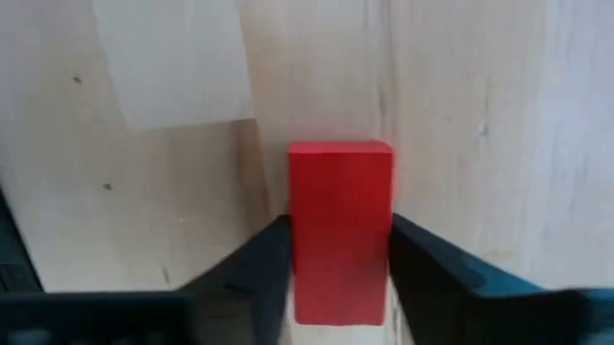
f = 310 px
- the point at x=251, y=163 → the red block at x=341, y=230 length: 1.4 in
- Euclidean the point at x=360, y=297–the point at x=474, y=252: 1.7 in
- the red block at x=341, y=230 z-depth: 3.5 in
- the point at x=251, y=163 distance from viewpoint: 3.9 in
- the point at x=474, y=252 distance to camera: 4.1 in
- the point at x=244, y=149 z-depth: 3.8 in
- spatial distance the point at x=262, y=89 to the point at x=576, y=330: 3.3 in
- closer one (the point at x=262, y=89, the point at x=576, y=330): The point at x=576, y=330
